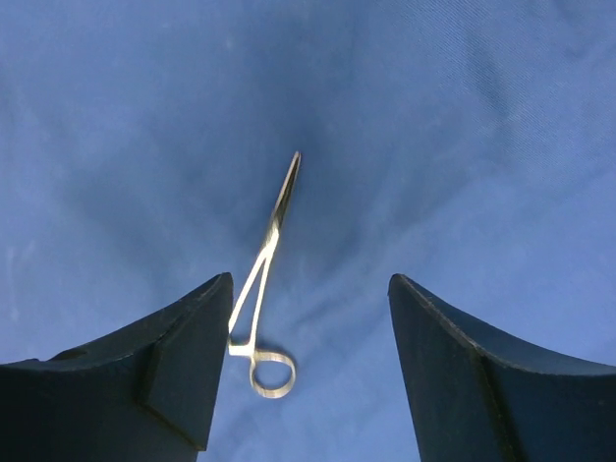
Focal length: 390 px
**hey which is further back, the spot at (463, 370) or the spot at (217, 450)**
The spot at (217, 450)

**Give me the range from the camera to the spot at (376, 33). A rough figure will do. Don't use digits.**
Five inches

**For the log: distance between the spot at (461, 441) and the spot at (376, 33)? A rough figure will do. Don't use digits.**
Five inches

**Of the spot at (461, 441) and the spot at (412, 151), which has the smaller depth?**
The spot at (461, 441)

**I'd like to know the distance between the spot at (342, 158) and the spot at (412, 151). A rough figure will do. Don't use digits.**
One inch

**How far from the camera would you say the spot at (605, 109) is? A rough figure will do. Don't use digits.**
Six inches

**How far does the spot at (605, 109) sit from the spot at (463, 370)? A rough figure will do. Don't use digits.**
Five inches

**does the spot at (342, 158) sit further than 2.8 inches away from the lens
Write 1 for yes and 0 for no.**
1

